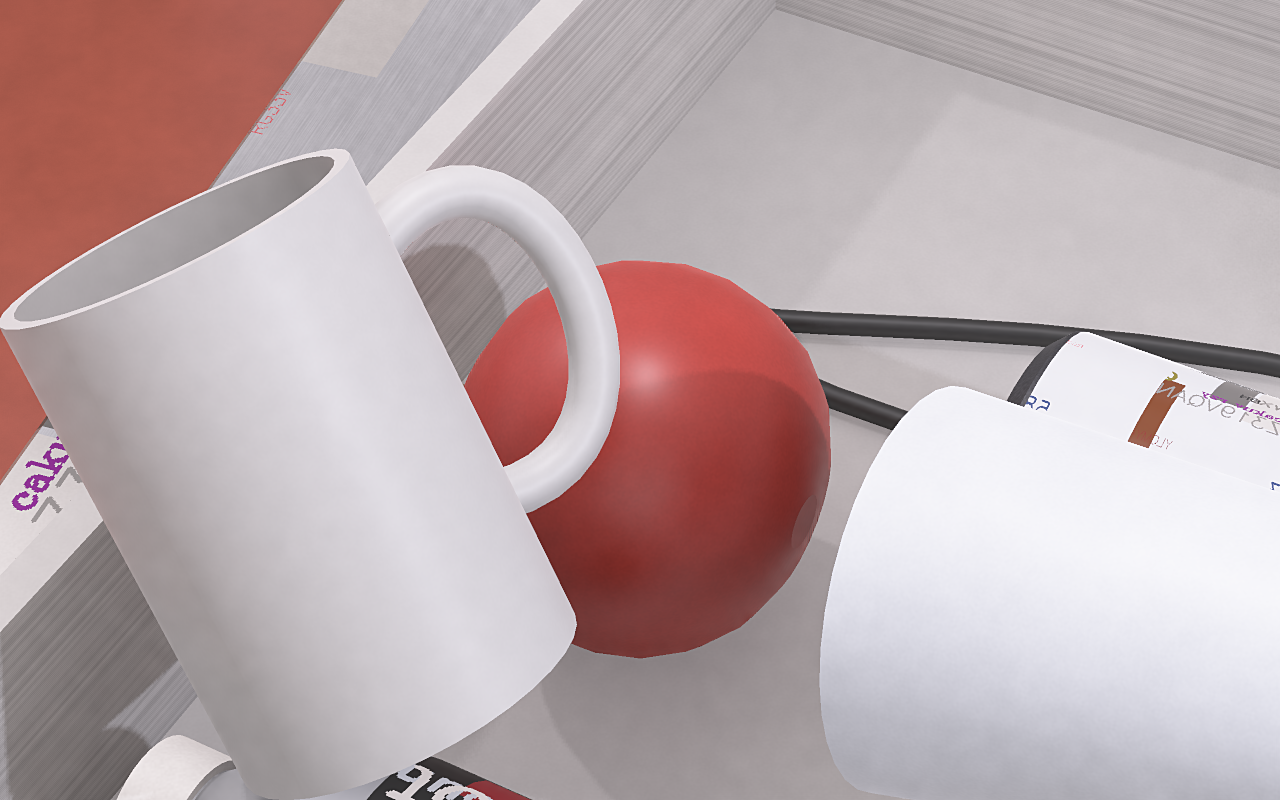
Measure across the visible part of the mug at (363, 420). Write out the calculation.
Physical size ≈ 11.4 cm
Edge pixels: (234, 179), (515, 702)
Size in pixels = √((515 − 234)² + (702 − 179)²) = 594 px
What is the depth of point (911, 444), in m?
0.51
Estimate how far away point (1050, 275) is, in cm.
70.5
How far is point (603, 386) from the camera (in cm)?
54.3
